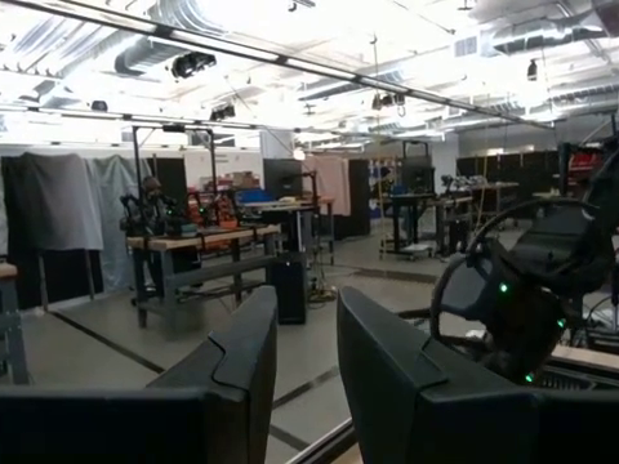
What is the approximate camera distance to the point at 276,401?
2.488m

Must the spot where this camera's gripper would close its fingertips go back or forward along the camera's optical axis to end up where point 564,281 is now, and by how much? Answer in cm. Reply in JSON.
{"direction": "forward", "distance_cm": 28.1}

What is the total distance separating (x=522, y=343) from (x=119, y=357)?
11.498 feet

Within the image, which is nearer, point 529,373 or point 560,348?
point 529,373

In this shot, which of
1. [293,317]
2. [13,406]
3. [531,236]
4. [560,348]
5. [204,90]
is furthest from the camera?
[204,90]

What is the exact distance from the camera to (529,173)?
544.5cm

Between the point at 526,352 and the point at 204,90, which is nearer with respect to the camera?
the point at 526,352

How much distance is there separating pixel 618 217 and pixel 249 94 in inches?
220.51

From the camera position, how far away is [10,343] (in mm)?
2619

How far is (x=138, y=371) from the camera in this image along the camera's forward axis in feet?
9.780

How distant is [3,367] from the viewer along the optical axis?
112.13 inches

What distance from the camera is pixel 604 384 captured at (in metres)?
0.685

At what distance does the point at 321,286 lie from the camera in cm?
482.7

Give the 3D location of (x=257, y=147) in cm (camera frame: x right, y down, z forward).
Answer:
(-71.7, -114.1, 562.4)

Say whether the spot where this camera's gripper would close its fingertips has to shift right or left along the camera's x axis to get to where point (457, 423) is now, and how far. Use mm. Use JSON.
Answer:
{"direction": "right", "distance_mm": 17}

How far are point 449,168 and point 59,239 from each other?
16.022 feet

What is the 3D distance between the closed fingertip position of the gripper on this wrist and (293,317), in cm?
391.8

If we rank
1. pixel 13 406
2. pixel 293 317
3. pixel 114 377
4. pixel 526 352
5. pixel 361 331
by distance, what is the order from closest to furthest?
pixel 13 406, pixel 361 331, pixel 526 352, pixel 114 377, pixel 293 317

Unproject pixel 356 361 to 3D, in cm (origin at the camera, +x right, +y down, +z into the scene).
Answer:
(0.9, 2.6, 8.4)

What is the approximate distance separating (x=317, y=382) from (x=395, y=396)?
2823 mm

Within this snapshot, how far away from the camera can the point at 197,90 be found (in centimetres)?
550.5

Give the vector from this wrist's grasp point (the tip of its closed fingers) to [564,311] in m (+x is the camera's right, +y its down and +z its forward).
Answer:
(0.231, 0.053, 0.289)

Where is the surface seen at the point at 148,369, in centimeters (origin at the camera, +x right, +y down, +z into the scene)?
(-121.0, 103.5, 302.7)

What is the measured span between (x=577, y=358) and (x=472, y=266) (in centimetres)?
54.7

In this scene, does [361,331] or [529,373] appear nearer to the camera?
[361,331]

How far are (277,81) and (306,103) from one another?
48.1 cm

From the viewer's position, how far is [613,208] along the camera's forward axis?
1.443 feet
